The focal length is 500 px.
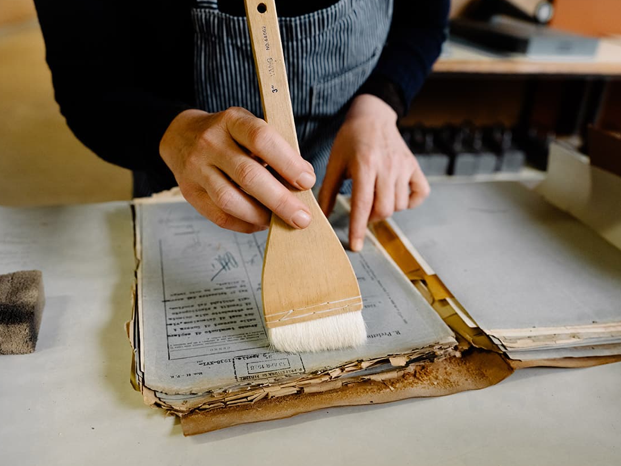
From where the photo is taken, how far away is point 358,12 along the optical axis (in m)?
0.76

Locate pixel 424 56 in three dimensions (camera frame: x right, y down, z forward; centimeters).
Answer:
(21, -32, 90)

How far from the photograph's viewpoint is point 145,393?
1.39 feet

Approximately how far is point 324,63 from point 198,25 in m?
0.20

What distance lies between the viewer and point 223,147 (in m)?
0.49

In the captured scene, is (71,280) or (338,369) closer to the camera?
(338,369)

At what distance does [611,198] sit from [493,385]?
0.38 metres

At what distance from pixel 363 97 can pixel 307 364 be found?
1.54 ft

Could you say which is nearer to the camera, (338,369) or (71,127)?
(338,369)

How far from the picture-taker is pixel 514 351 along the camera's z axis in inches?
18.8

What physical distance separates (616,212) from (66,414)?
2.32 ft

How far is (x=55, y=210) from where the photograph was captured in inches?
29.2

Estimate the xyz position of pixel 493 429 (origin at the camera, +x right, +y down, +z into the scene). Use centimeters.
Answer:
(16, 17, 43)

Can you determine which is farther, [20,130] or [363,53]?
[20,130]

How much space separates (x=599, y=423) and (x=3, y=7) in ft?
13.4

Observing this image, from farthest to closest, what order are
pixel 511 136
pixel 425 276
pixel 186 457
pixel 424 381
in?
pixel 511 136, pixel 425 276, pixel 424 381, pixel 186 457

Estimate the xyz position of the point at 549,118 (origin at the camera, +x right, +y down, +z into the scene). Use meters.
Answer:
(1.03, -0.49, 2.11)

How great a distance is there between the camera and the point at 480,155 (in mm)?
1597

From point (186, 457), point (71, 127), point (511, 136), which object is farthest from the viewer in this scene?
point (511, 136)

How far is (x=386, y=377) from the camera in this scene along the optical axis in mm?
466

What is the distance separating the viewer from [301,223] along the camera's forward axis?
47 centimetres

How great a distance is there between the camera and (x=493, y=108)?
6.80ft

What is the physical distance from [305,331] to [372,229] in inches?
11.2
